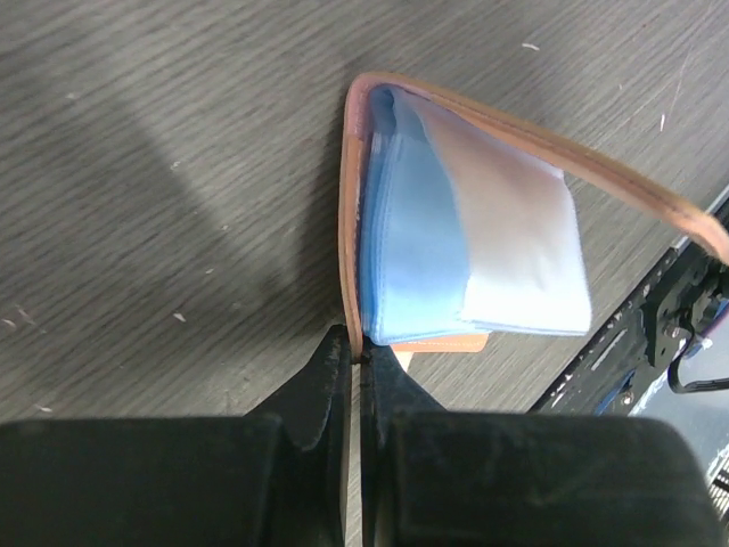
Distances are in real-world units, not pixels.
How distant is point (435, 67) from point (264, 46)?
56mm

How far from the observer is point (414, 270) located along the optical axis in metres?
0.119

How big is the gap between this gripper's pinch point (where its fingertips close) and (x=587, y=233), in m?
0.147

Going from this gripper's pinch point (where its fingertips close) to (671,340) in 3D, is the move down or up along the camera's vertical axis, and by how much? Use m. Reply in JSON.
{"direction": "down", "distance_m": 0.028}

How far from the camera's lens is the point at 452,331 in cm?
12.3

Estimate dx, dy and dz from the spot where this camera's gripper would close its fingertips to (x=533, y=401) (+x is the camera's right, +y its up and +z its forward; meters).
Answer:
(0.094, -0.050, 0.113)

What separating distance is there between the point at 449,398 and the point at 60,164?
0.166 metres

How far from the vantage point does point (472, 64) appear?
0.154m

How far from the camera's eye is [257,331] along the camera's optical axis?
0.450 feet

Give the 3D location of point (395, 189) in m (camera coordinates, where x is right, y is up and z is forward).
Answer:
(0.008, 0.020, 0.120)

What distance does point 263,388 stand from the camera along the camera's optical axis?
0.475ft

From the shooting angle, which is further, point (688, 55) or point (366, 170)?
point (688, 55)

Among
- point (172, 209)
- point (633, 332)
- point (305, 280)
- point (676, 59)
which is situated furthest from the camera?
point (633, 332)

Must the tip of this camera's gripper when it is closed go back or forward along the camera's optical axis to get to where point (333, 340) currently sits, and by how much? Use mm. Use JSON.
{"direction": "back", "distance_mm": 25}

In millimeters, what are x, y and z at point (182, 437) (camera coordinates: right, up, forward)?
(-12, -11, 33)

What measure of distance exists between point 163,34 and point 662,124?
246mm

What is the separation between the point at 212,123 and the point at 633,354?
318mm

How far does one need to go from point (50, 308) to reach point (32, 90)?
0.142ft

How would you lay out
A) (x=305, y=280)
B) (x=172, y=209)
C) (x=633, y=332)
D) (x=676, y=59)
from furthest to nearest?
(x=633, y=332), (x=676, y=59), (x=305, y=280), (x=172, y=209)

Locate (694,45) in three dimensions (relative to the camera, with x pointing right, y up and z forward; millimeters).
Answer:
(164, 113, 244)

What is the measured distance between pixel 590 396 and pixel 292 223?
0.254 meters

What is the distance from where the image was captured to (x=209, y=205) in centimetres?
11.6

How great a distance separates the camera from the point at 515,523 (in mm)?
30

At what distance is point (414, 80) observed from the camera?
12.7cm

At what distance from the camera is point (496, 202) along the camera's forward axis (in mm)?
122

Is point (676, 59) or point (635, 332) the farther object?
point (635, 332)
